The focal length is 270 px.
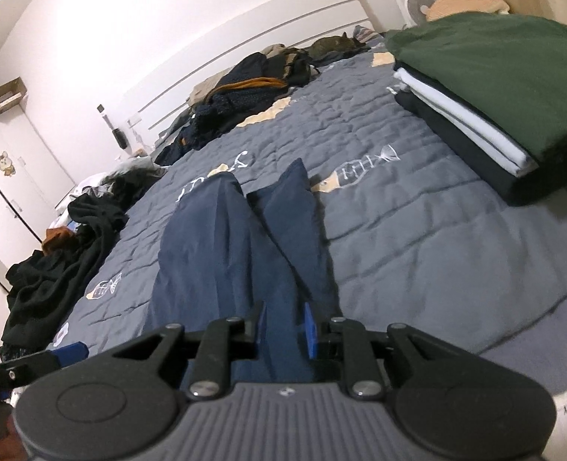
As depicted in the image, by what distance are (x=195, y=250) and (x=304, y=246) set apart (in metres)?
0.126

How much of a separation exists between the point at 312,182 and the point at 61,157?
110.18 inches

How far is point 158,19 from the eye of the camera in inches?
53.82

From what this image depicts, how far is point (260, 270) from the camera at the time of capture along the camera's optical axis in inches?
9.89

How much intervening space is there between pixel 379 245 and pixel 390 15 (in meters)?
1.966

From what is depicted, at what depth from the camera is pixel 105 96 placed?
1699 mm

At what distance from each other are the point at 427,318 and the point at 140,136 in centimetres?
231.4

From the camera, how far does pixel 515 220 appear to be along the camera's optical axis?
0.618ft

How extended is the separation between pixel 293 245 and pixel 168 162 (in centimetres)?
93.7

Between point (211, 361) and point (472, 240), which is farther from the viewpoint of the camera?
point (472, 240)

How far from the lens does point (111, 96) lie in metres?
1.707

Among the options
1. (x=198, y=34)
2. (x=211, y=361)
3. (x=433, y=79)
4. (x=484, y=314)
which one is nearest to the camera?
(x=211, y=361)

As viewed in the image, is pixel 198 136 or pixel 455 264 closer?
pixel 455 264

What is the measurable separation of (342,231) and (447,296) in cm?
13.8

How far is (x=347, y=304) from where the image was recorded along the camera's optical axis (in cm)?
22.8

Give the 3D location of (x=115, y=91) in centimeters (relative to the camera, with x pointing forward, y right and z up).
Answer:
(168.6, -131.7, 110.4)

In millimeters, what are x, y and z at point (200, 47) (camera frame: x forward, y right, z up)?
(1495, -550, 1227)

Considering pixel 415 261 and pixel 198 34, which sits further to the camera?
pixel 198 34

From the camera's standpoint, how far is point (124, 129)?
1896 millimetres

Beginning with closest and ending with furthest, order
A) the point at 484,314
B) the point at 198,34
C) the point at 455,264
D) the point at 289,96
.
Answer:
the point at 484,314
the point at 455,264
the point at 289,96
the point at 198,34

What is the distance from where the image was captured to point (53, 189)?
1.899m

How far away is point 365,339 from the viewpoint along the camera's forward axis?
0.274 ft

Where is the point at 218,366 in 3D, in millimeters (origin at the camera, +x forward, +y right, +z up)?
(67, -17, -36)
